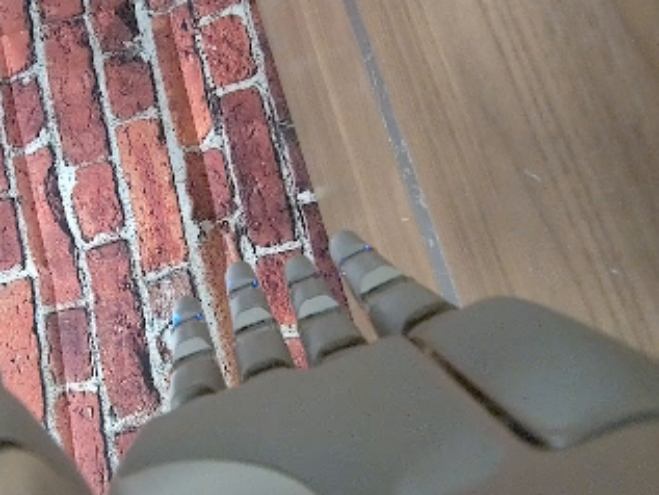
What is the true 3D distance from the spot at x=541, y=213 to the spot at x=339, y=105?
Answer: about 226 millimetres
What is the true 3D distance from the spot at x=80, y=165 to the spot at x=96, y=362?
Answer: about 226 millimetres
What is the true 3D distance from the spot at x=287, y=190 to the spot at x=603, y=217?
Answer: about 419 millimetres
From this vantage point, how far off is the spot at x=603, y=217?
Answer: about 181 millimetres
